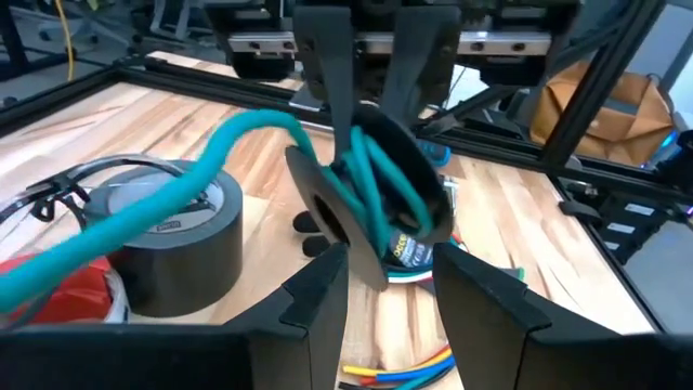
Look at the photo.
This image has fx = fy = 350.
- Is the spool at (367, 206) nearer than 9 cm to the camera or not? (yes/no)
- No.
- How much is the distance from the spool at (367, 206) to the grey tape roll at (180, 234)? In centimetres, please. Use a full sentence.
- Going straight from the spool at (367, 206) to the grey tape roll at (180, 234) covers 16.5 cm.
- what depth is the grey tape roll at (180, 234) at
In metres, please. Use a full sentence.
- In this image, the depth of the grey tape roll at (180, 234) is roughly 0.234 m.
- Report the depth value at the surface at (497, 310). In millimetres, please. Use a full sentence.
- The distance between the lens and the surface at (497, 310) is 64 mm.
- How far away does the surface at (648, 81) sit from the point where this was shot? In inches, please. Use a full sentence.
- The z-distance from the camera to the surface at (648, 81) is 49.7 in.
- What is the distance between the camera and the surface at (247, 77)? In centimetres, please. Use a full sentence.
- The range from the camera to the surface at (247, 77) is 22.5 cm.
